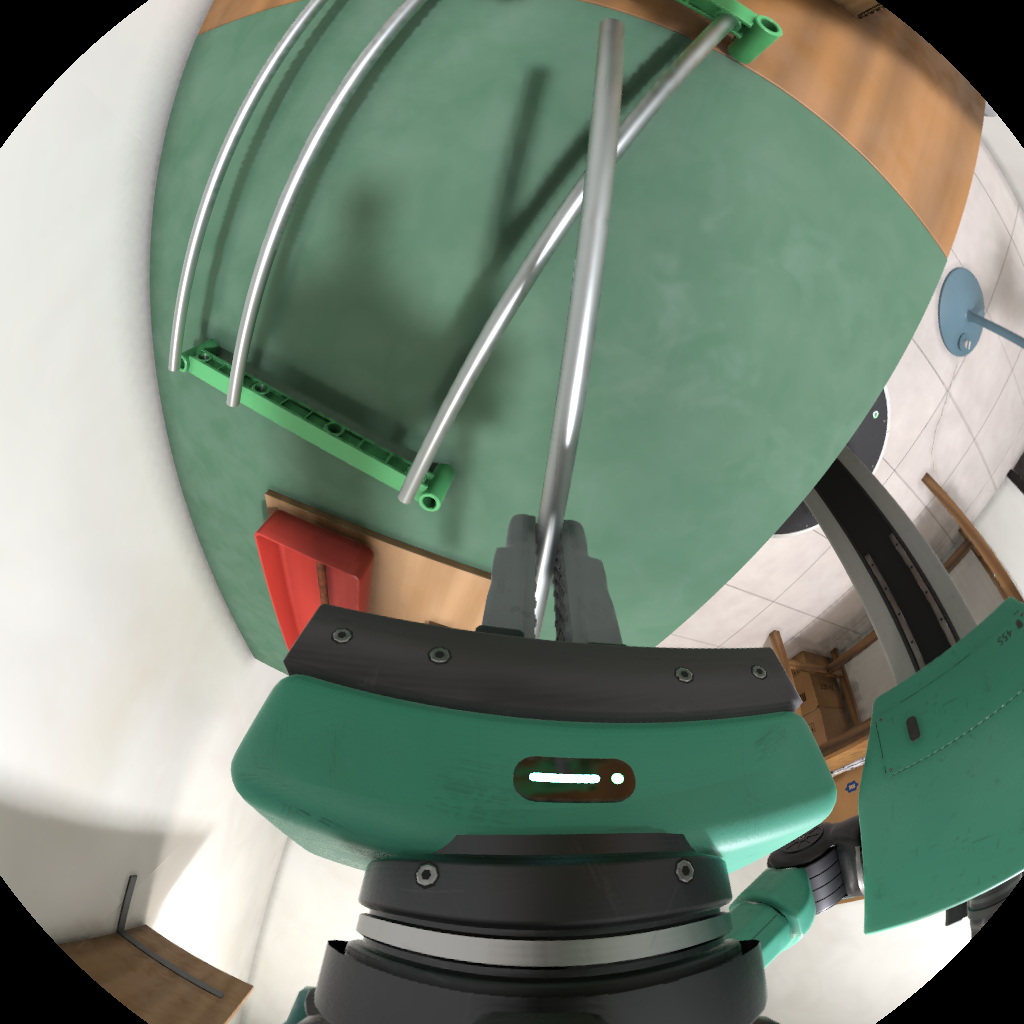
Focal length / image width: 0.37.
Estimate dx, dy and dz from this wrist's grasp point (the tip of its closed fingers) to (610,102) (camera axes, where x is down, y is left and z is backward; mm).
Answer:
(-149, -19, 94)

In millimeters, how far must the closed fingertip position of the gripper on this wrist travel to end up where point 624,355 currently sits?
131

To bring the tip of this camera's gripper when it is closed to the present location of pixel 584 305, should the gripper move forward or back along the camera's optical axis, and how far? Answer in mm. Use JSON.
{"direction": "back", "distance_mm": 58}

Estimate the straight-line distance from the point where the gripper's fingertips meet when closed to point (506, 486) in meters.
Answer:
0.13

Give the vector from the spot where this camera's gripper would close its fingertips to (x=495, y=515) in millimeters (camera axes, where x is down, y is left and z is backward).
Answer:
(-8, 28, -146)

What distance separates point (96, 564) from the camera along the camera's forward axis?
0.23 metres

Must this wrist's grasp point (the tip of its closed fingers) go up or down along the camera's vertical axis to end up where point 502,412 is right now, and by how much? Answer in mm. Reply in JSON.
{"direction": "up", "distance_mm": 79}

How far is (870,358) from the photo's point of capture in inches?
6.60

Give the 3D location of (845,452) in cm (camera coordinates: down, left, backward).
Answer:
(-13.9, -77.8, -63.4)

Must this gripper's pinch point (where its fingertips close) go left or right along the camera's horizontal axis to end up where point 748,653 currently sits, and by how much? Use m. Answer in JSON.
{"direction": "right", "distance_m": 0.043}

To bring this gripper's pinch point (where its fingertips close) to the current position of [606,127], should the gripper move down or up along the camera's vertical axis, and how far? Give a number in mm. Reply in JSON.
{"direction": "up", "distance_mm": 138}

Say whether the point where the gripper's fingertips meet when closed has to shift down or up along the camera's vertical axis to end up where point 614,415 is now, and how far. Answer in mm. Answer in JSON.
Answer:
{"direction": "up", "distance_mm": 75}

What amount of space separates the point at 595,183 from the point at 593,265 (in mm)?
30

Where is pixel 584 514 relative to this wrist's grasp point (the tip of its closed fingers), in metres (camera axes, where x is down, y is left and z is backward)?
(-0.009, -0.043, -0.132)

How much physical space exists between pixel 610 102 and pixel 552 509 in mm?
154

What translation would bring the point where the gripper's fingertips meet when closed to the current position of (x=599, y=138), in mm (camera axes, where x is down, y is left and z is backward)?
(-133, -15, 86)

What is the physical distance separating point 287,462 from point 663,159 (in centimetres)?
37.1

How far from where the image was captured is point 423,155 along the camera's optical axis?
14.6cm

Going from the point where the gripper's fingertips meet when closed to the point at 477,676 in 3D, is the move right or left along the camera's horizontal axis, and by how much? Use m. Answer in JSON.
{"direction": "left", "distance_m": 0.020}

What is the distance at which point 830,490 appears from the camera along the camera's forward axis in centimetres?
64.4
